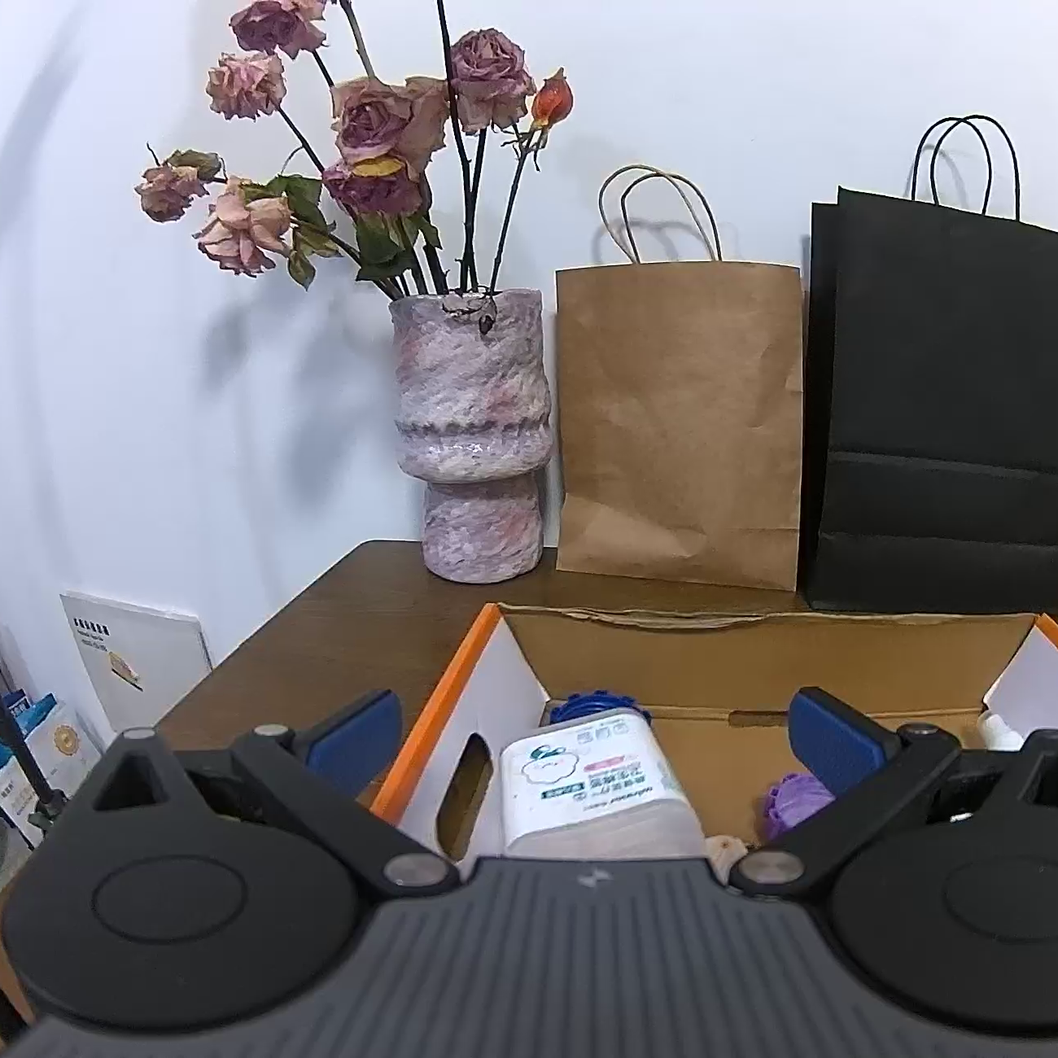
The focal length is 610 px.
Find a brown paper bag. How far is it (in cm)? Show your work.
Pixel: (679, 358)
Edges: (558, 378), (801, 377)
Size in pixels = sqrt((801 - 558)^2 + (378 - 377)^2) = 243 px
Real size ≈ 20.7 cm
Depth = focal length * real size / size in pixels = 610 * 20.7 / 243 = 52.0 cm
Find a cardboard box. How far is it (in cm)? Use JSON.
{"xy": [715, 681], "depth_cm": 33.6}
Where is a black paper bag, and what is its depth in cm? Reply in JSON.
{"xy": [955, 354], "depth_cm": 38.7}
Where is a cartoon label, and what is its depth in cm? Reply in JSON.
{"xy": [602, 766], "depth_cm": 20.8}
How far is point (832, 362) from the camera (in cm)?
40.9
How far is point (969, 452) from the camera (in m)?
0.408
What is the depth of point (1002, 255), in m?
0.353
